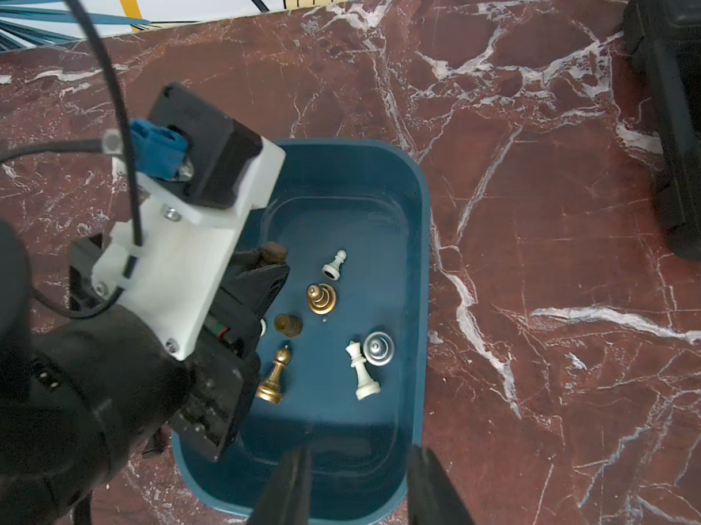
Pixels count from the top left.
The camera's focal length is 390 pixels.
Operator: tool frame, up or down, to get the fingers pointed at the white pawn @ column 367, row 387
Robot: down
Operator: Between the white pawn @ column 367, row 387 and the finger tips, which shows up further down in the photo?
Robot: the finger tips
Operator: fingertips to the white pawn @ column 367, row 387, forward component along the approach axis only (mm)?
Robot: approx. 157mm
